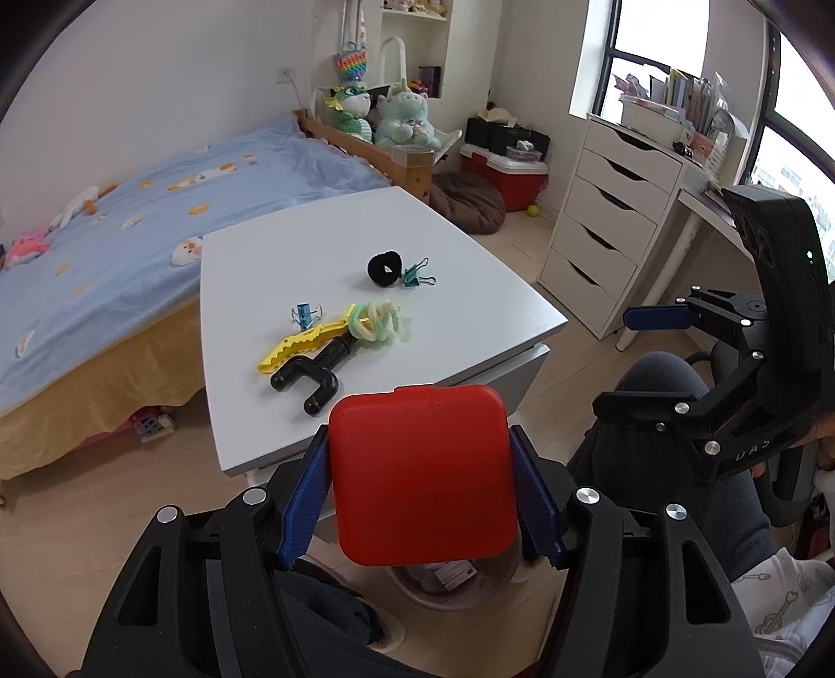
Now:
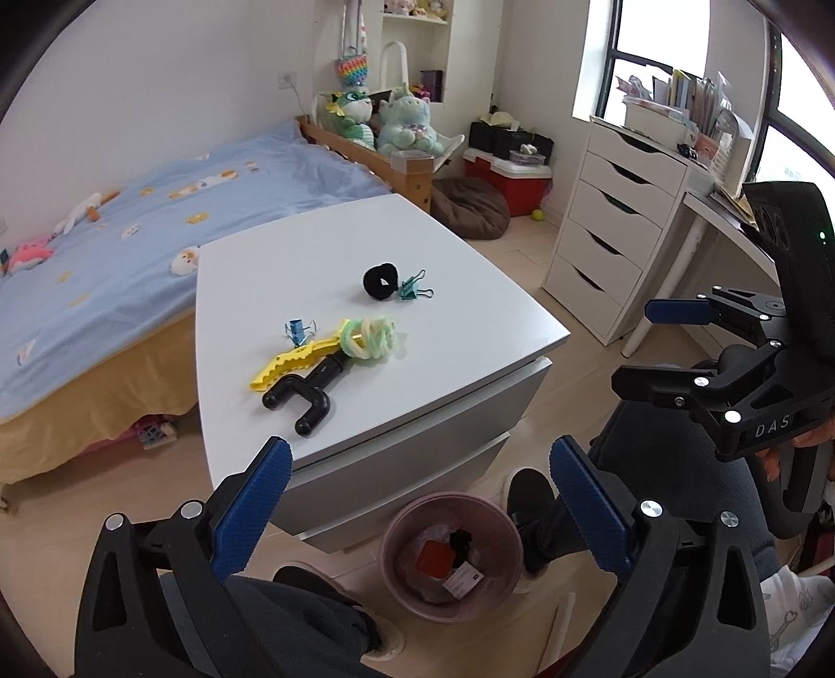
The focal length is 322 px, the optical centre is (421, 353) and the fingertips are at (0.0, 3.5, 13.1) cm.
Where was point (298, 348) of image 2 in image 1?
[305, 331]
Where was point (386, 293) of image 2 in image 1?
[390, 280]
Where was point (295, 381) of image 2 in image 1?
[303, 362]
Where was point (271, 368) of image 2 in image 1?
[279, 351]
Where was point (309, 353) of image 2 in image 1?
[316, 336]
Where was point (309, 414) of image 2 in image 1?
[318, 393]
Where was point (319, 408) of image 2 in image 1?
[327, 387]
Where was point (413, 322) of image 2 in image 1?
[417, 307]
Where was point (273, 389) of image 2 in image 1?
[281, 371]
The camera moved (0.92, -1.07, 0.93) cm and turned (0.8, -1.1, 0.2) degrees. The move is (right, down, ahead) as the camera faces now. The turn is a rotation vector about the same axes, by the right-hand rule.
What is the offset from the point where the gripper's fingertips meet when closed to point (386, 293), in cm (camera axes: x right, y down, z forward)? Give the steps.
Match in image 1: (390, 280)
Lens distortion: small
With the camera's turn undone = (390, 280) rotated by (-0.8, 1.1, -0.2) degrees = (396, 285)
Shift in x = 396 - 386 = 10 px
Pixels from centre = 396 - 421 = -25 px
Depth = (focal length * move right - pixels from centre * move ahead) / shift = (322 * 0.92 - (-25) * 0.93) / 10 = (296.24 - (-23.25)) / 10 = 319.49 / 10 = 31.9 cm
Right of the camera = (x - centre x) * depth / focal length = (386 - 421) * 31.9 / 322 = -3.5 cm
Down from the camera = (y - centre y) * depth / focal length = (293 - 353) * 31.9 / 322 = -5.9 cm
From the fingertips = (right, down, depth) - fingertips = (-3.5, -5.9, 31.9) - (0.0, 3.5, 13.1) = (-3.5, -9.4, 18.8) cm
Between the fingers? no
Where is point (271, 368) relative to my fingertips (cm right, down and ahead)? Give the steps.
Match in image 1: (279, 351)
Lens distortion: too large to triangulate
Estimated depth ≈ 23.7 cm
Right of the camera ≈ -12.0 cm
Down from the camera ≈ 1.2 cm
From the fingertips = (right, down, depth) - fingertips = (-12.0, 1.2, 23.7) - (0.0, 3.5, 13.1) = (-12.0, -2.3, 10.6) cm
Between the fingers? no
